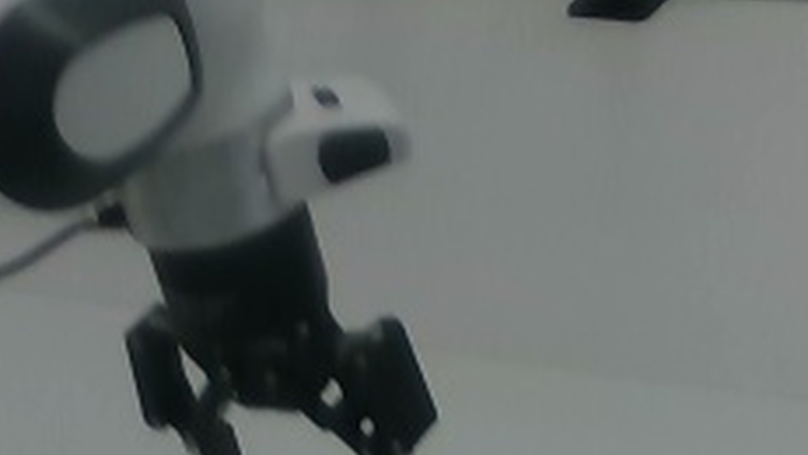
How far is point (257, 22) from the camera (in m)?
0.888
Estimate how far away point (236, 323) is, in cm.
93.3
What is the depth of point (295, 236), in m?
0.929
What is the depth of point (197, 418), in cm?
101.6
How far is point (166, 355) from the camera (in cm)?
100.9
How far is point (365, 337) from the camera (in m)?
0.945
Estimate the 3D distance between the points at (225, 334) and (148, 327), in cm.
7.9
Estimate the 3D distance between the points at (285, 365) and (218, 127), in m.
0.129
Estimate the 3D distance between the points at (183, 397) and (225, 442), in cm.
3.0
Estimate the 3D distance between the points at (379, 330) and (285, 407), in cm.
6.6
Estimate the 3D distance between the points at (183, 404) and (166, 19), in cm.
25.8
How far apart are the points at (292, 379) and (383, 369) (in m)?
0.047
